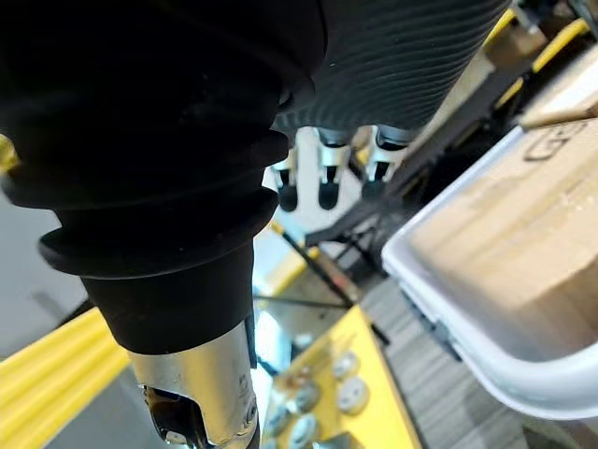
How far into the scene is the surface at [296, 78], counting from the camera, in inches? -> 2.5
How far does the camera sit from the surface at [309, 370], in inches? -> 36.0
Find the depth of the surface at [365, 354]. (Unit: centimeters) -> 83.6
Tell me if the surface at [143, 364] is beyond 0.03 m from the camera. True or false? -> true
